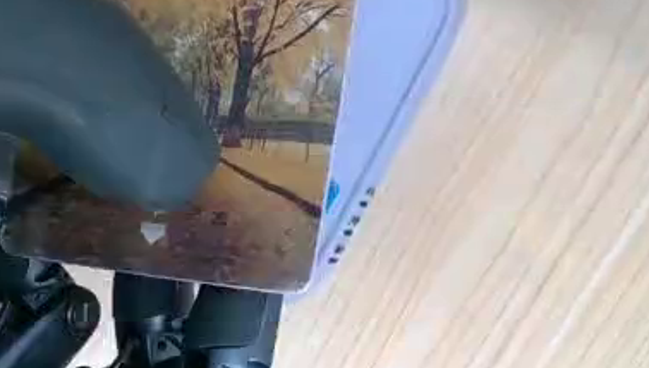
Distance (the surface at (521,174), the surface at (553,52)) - 3.2 centimeters
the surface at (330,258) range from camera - 19.3 centimeters
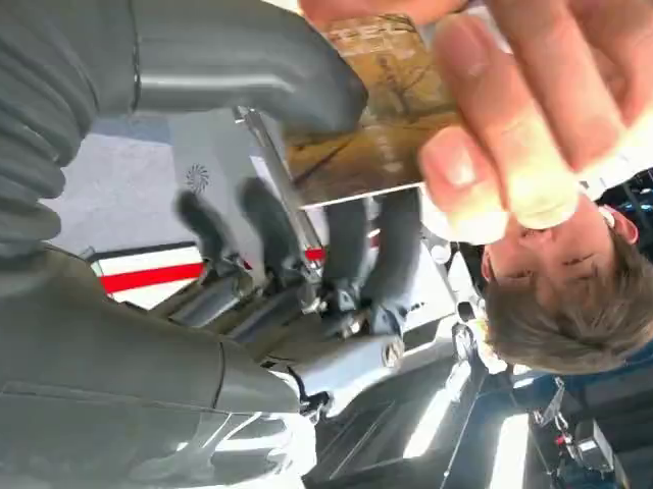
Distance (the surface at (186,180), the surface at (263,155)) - 56.5 centimeters
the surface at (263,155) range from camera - 199.2 centimeters
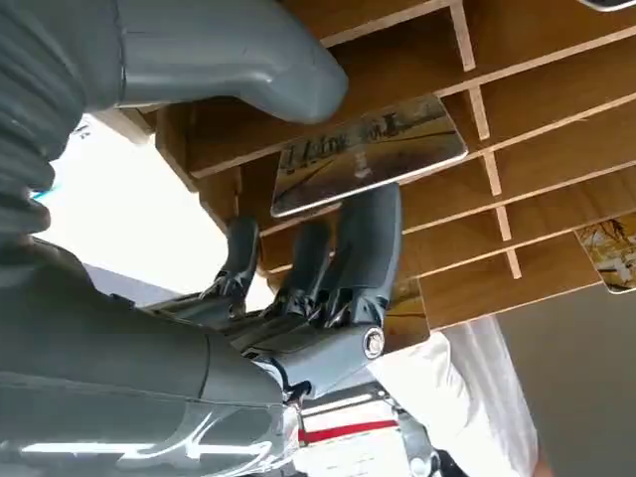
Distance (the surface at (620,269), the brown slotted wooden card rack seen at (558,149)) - 4.9 centimeters
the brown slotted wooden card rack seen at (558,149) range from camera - 15.4 centimeters
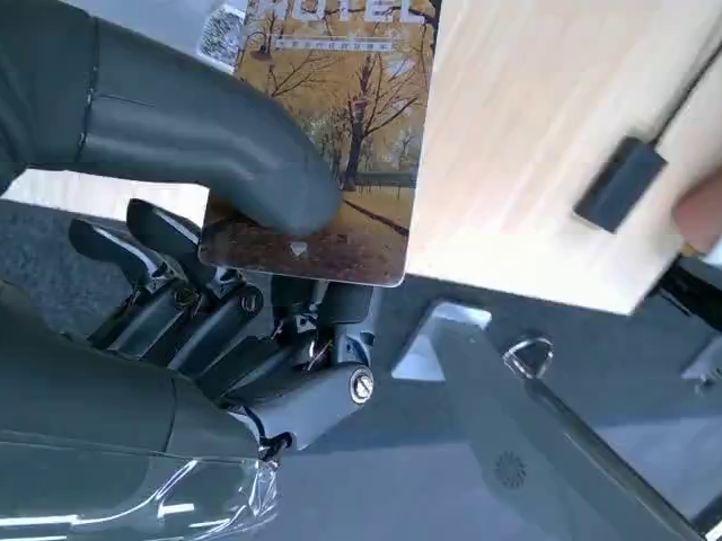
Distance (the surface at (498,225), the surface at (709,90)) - 16.2 centimeters
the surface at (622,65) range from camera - 28.3 centimeters
